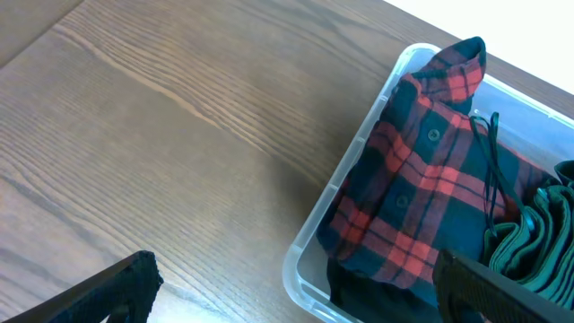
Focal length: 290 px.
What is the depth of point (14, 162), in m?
0.346
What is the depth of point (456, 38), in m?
0.482
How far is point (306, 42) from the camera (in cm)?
45.2
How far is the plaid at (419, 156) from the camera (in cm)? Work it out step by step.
True span ≈ 11.4 cm
Edge pixels: (371, 130), (484, 192)
Apparent span = √((484 - 371)² + (192 - 130)²) = 129 px
Depth = focal length · true span / apparent span = 290 · 11.4 / 129 = 25.6 cm
